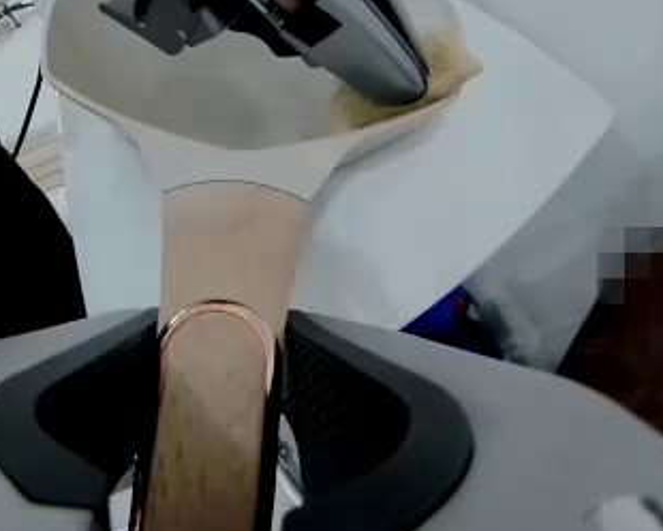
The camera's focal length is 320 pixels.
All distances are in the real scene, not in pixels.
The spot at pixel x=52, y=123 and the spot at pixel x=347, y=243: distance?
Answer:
The straight-line distance between the spot at pixel x=52, y=123 and the spot at pixel x=347, y=243 is 206.2 centimeters.
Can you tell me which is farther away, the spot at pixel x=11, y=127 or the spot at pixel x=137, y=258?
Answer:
Between the spot at pixel x=11, y=127 and the spot at pixel x=137, y=258, the greater distance from the camera belongs to the spot at pixel x=11, y=127.
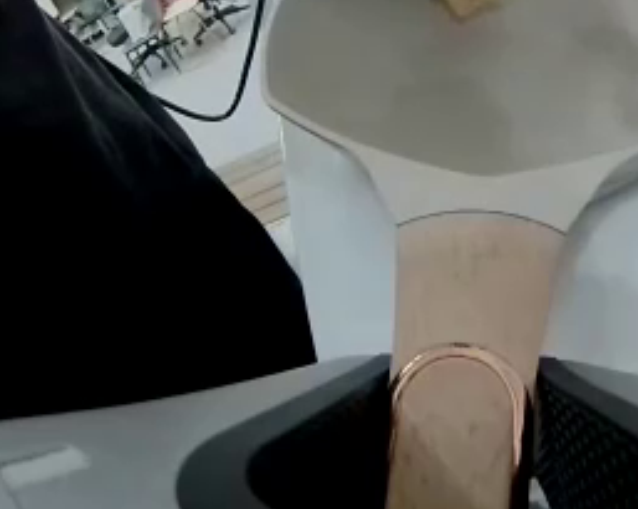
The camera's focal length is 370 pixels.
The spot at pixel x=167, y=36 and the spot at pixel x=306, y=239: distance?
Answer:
The straight-line distance between the spot at pixel x=167, y=36 and the spot at pixel x=306, y=239 is 415.7 centimeters.
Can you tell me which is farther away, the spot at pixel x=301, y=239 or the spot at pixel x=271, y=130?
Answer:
Between the spot at pixel x=301, y=239 and the spot at pixel x=271, y=130, the greater distance from the camera belongs to the spot at pixel x=271, y=130.
